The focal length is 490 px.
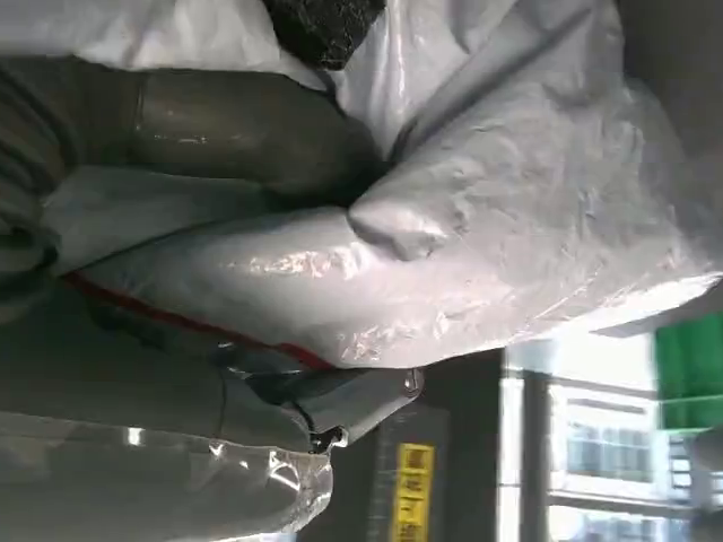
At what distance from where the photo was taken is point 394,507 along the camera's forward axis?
0.336 meters

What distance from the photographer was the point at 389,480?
1.120 ft

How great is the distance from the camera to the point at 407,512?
1.105 ft

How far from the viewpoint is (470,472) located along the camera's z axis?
354 millimetres

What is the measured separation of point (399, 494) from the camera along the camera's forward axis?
0.340 m

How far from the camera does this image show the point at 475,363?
0.382 metres

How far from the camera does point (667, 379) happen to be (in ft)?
1.465

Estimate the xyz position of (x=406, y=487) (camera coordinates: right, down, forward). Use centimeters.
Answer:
(3.2, 15.3, 34.2)

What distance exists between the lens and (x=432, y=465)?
0.350 meters

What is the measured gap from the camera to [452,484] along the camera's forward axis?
34.9 centimetres
